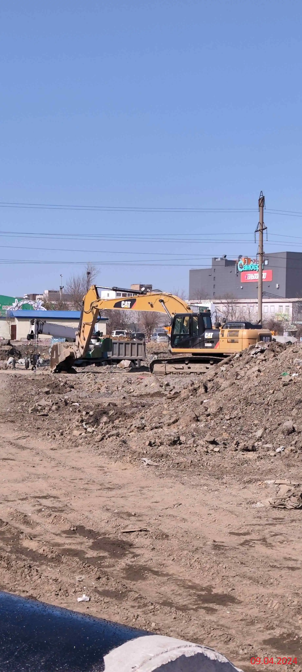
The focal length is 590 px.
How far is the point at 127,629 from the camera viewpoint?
2.76 metres

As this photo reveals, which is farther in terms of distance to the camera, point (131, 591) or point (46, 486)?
point (46, 486)

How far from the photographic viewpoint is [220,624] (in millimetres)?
4375

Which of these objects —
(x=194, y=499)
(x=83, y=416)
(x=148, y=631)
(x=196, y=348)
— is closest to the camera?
(x=148, y=631)

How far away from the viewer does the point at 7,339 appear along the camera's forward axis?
2375 inches

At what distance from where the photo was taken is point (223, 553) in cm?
586

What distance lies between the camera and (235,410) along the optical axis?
42.4 feet

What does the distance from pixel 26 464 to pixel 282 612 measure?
655 cm

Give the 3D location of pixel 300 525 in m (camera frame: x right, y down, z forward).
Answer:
(1.73, 2.20, 6.82)

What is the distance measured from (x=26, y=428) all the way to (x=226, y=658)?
39.1 feet

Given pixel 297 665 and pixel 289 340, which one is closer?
pixel 297 665

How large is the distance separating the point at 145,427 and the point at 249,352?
5.75 m

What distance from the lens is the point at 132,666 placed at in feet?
7.41

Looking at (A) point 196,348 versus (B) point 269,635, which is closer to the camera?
(B) point 269,635

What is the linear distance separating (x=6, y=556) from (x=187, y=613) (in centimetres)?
205

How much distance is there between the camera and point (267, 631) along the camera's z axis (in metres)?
4.25

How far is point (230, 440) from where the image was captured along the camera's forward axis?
11484mm

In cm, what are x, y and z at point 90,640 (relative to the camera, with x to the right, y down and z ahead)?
(-26, 130, 253)

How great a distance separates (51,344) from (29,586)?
114ft

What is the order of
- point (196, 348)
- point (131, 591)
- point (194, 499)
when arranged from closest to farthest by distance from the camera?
point (131, 591) < point (194, 499) < point (196, 348)

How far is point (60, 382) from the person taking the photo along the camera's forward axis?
76.2ft

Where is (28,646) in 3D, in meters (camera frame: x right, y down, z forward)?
(-0.50, 1.27, 2.42)

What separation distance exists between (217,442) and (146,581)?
20.7ft
